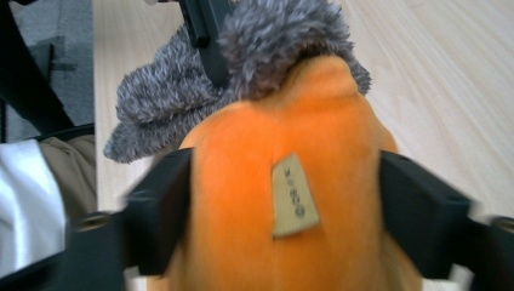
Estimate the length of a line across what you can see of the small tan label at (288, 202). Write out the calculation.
True span ≈ 2.0 cm
Endpoints: (277, 162), (297, 232)
Apparent span = √((297 − 277)² + (232 − 162)²) = 73 px
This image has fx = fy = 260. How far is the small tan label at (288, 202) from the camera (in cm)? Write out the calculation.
Depth = focal length × true span / apparent span = 260 × 2.0 / 73 = 7.1 cm
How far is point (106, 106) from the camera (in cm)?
22.4
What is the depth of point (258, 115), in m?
0.090
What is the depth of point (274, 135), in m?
0.080
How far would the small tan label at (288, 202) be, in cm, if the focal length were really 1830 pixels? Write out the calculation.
Depth = focal length × true span / apparent span = 1830 × 2.0 / 73 = 50.1 cm
